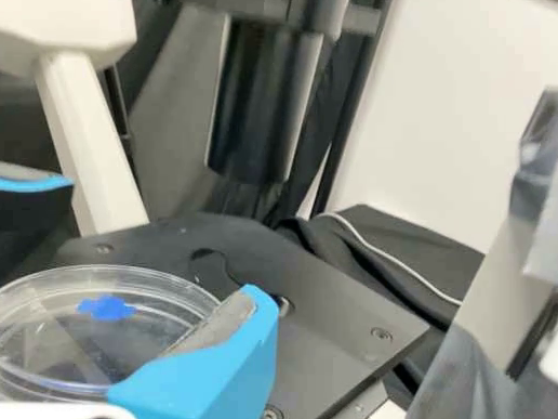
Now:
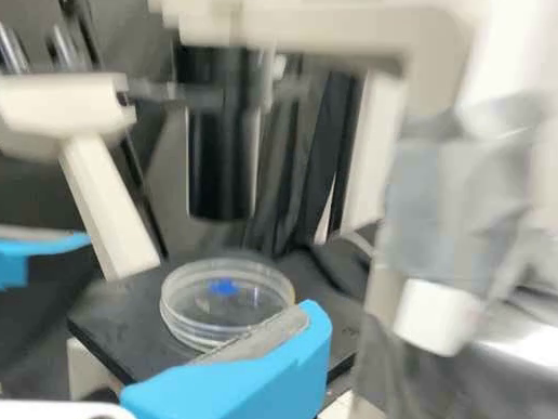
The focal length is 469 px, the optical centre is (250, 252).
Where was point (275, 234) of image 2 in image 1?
[255, 207]
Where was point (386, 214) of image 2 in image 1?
[552, 192]
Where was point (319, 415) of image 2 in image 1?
out of view
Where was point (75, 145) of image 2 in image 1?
[57, 60]
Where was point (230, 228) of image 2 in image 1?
[211, 196]
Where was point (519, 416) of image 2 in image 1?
out of view
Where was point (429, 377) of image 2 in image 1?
out of view
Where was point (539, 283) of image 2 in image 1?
out of view
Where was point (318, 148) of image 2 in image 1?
[314, 119]
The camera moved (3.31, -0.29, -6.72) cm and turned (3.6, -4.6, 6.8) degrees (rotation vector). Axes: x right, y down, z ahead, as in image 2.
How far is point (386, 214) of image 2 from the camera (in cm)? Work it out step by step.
In image 1: (552, 192)
Lens distortion: too large to triangulate
Depth ≈ 18.7 cm
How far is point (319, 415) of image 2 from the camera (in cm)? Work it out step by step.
In image 1: out of view, so can't triangulate
Depth ≈ 27.5 cm
